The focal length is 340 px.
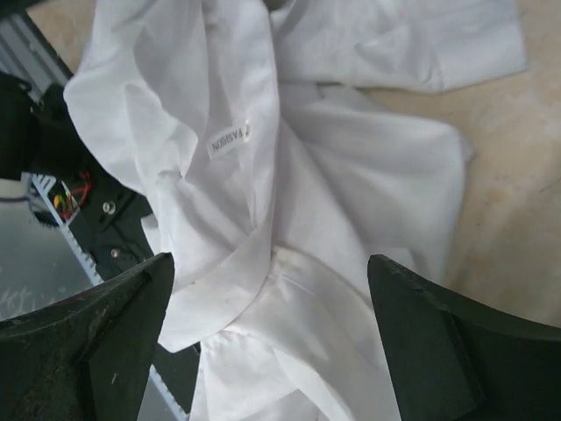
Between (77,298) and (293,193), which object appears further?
(293,193)

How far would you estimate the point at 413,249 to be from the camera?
220 millimetres

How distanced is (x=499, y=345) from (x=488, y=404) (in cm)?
1.5

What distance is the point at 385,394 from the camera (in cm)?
17.5

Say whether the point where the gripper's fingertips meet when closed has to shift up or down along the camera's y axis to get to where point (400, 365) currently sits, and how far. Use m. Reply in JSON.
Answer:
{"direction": "down", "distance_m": 0.030}

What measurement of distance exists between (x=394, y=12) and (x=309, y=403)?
0.967ft

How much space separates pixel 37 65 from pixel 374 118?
0.452 m

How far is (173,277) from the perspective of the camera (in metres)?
0.151

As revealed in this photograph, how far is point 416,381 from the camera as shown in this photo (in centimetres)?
10.0

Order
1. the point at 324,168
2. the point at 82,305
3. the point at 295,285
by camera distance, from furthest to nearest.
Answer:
1. the point at 324,168
2. the point at 295,285
3. the point at 82,305

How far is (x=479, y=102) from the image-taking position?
251mm

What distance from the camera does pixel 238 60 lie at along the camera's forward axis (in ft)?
0.817

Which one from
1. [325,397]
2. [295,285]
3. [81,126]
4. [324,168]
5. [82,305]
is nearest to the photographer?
[82,305]

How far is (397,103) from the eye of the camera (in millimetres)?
273

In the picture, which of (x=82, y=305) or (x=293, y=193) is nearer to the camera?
(x=82, y=305)

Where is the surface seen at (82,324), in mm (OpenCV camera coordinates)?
(-46, 26, 79)

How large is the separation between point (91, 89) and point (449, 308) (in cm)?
30.8

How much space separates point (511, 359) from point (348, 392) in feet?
0.419

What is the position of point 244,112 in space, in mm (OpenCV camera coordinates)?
(-26, -73, 249)

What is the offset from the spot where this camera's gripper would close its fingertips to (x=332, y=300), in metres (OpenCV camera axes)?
(0.034, 0.030, 0.049)

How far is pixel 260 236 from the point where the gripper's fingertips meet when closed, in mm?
61

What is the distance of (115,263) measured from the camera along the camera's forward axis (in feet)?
1.208

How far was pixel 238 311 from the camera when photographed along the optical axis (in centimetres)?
22.3

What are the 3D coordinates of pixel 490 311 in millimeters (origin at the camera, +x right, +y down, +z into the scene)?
(52, 24, 84)

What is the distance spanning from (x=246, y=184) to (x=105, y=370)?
0.558 ft

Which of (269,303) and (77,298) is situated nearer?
(77,298)

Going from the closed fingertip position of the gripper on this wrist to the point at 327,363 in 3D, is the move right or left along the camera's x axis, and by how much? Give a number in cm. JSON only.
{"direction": "right", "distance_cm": 2.8}
